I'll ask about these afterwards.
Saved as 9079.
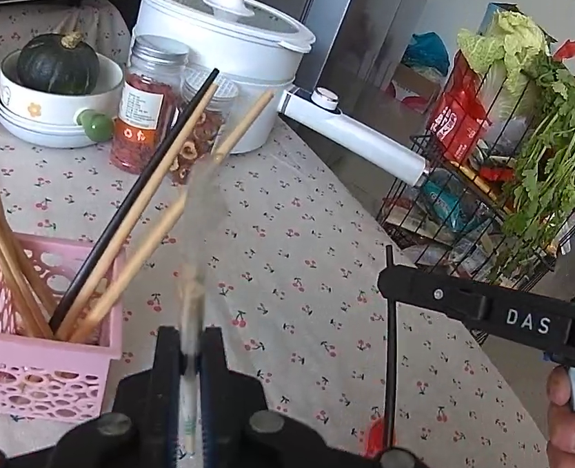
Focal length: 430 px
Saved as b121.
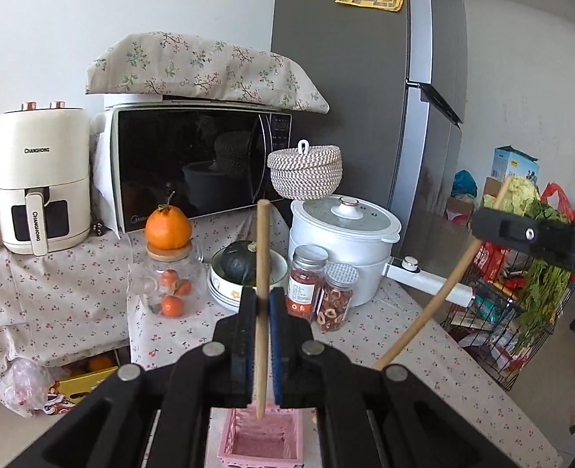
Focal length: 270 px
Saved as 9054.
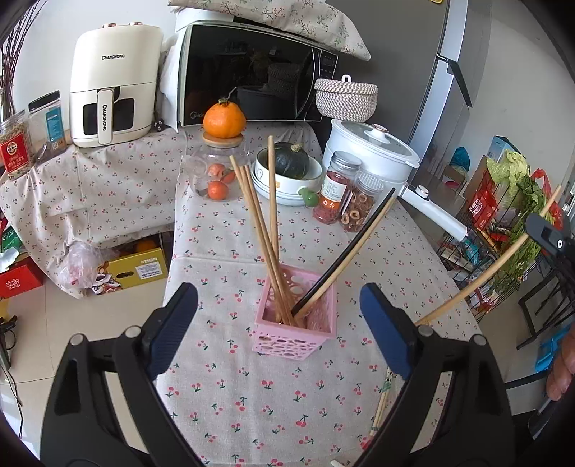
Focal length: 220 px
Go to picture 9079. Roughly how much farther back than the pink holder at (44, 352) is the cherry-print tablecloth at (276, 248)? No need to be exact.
284 millimetres
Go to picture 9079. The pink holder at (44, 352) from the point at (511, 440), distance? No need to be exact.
440 millimetres
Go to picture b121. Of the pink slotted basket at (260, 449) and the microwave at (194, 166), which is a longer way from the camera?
the microwave
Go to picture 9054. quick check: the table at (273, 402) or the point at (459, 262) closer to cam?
the table at (273, 402)
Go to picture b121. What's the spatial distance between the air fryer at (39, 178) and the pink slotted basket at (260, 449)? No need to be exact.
567 millimetres
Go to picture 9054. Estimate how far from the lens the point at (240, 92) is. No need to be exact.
457 millimetres
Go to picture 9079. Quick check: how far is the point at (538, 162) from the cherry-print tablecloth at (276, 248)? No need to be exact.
335 millimetres
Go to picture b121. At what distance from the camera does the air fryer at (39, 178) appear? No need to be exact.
335 millimetres
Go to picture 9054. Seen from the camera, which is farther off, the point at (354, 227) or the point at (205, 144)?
the point at (354, 227)
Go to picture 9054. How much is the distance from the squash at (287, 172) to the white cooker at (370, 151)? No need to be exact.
177 millimetres
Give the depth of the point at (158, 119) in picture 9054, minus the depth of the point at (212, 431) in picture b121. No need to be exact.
191 millimetres
